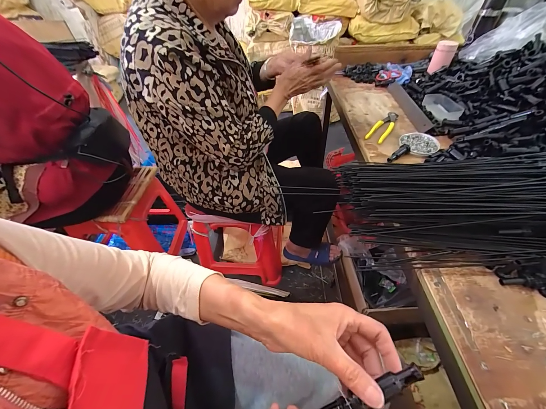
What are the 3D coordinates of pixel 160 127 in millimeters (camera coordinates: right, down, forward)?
(-288, -197, 612)

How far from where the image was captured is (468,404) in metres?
0.288

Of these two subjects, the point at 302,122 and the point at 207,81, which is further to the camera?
the point at 302,122

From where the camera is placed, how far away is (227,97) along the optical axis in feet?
1.901

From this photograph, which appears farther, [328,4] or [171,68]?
[328,4]

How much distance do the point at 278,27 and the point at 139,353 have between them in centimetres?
216.7

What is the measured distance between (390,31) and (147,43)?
1798 mm

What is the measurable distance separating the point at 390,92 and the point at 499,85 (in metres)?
0.284

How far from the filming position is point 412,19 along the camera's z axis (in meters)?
1.614

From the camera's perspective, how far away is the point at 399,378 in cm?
21.1

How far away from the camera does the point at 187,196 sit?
757 millimetres

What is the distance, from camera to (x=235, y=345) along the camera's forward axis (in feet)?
1.330

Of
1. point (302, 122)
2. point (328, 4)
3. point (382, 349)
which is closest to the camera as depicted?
point (382, 349)

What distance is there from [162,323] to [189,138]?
40.0 cm

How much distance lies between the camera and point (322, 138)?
3.580ft

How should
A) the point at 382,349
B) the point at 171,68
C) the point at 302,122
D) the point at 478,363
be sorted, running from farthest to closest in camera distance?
the point at 302,122 > the point at 171,68 > the point at 478,363 > the point at 382,349

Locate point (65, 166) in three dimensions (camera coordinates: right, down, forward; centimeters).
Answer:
(-59.1, -10.8, 68.0)

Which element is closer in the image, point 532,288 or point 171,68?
point 532,288

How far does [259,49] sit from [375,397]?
2327 millimetres

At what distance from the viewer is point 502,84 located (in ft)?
2.053

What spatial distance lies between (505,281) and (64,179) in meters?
1.032

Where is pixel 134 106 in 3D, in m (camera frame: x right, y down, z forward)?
(-0.346, -0.246, 0.597)

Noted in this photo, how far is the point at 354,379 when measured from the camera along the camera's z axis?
0.697 ft
